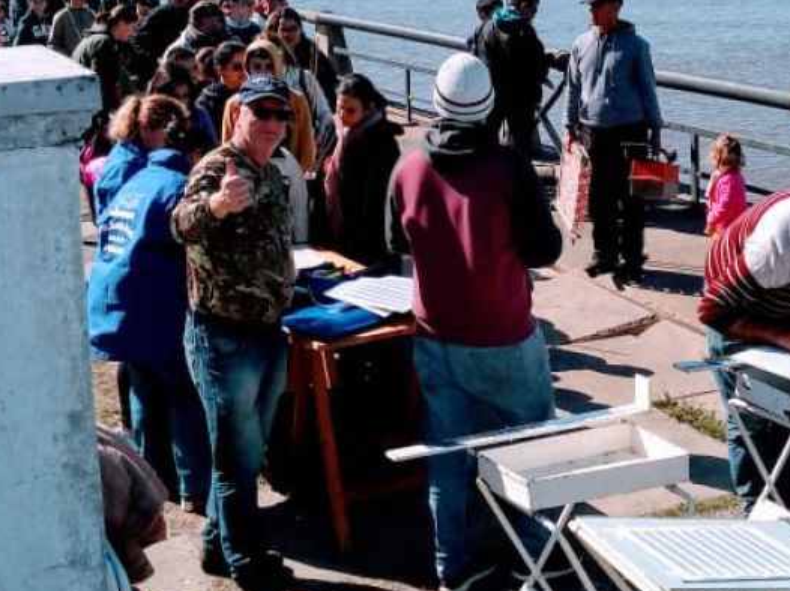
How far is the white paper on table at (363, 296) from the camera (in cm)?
527.3
